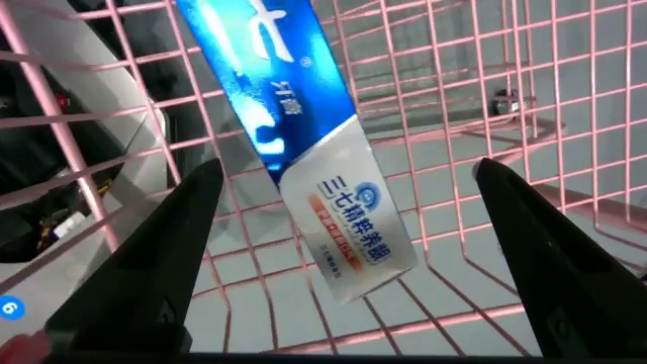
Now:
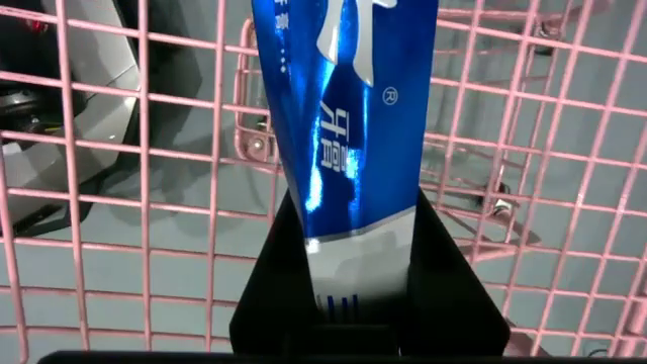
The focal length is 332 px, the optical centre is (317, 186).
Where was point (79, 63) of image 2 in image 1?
[107, 122]
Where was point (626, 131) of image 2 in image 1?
out of view
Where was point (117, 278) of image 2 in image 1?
[199, 301]
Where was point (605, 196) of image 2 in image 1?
[612, 66]
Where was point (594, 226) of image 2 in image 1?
[611, 98]
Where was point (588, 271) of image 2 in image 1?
[619, 141]
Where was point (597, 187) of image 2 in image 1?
[602, 60]
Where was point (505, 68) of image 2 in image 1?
out of view
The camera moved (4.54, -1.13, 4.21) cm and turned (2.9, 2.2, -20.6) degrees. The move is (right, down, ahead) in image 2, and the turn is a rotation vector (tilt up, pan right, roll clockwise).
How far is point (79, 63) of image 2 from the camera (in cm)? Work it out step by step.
Match in image 1: (107, 122)
Lens distortion: small
With the camera's turn undone = (107, 122) rotated by (-2.9, -2.2, 20.6) degrees = (126, 65)
Disparity in x = 126 − 79 = 47 px
Pixels from centre = 126 − 317 = -191 px
Depth = (focal length × move right − pixels from centre × move ahead) ÷ disparity = (332 × 4.54 − (-191) × 4.21) ÷ 47 = (1507.28 − (-804.11)) ÷ 47 = 2311.39 ÷ 47 = 49.2 cm
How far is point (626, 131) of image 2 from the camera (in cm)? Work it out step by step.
Match in image 1: out of view, so can't triangulate
Depth ≈ 73.7 cm
